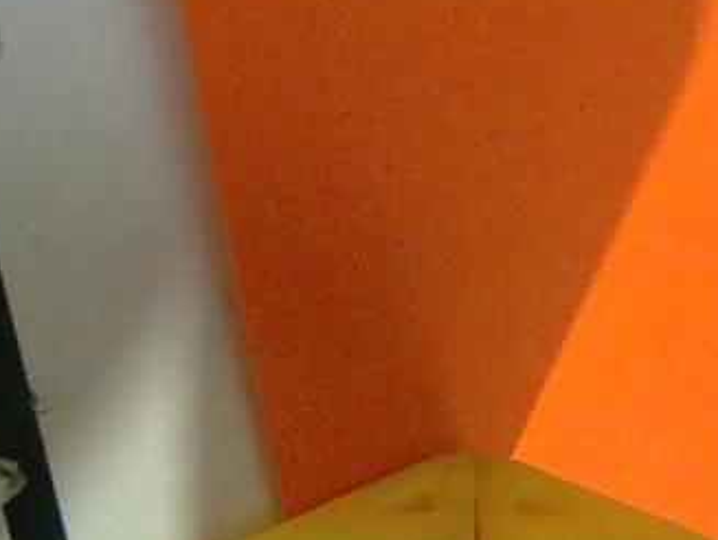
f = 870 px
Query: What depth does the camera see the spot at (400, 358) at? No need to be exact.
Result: 4 inches
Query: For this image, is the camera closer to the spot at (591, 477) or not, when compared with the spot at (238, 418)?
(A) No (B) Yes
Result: (A) No
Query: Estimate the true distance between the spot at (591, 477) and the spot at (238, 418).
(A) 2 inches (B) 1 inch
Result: (A) 2 inches
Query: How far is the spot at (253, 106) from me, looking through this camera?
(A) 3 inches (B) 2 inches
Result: (A) 3 inches
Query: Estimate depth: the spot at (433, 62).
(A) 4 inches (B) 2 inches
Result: (A) 4 inches
